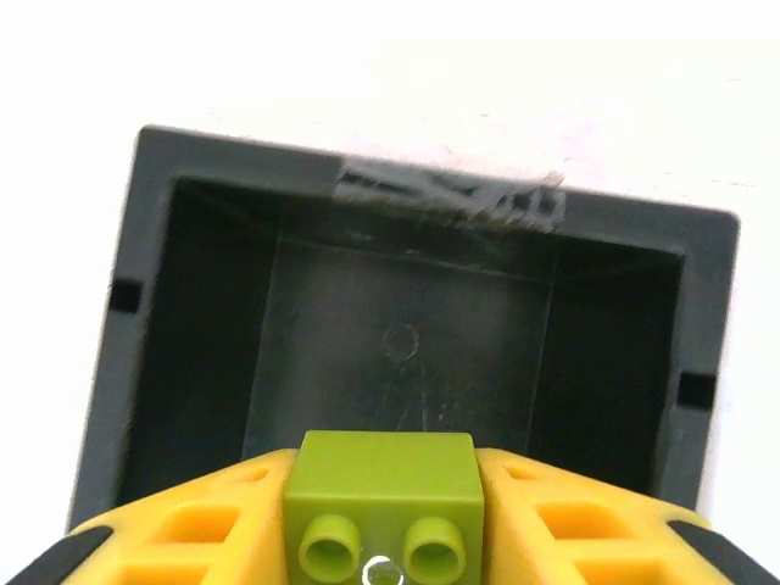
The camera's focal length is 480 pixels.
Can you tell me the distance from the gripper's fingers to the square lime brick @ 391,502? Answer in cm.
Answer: ~2.3cm.
